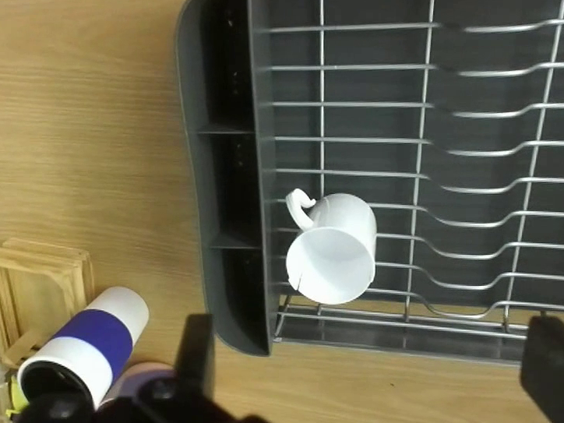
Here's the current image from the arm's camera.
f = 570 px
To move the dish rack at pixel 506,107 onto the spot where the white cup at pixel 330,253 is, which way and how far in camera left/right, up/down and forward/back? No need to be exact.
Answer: Left: 0.15 metres, then down: 0.12 metres, then back: 0.00 metres.
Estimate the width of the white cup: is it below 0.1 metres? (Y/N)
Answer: Y.
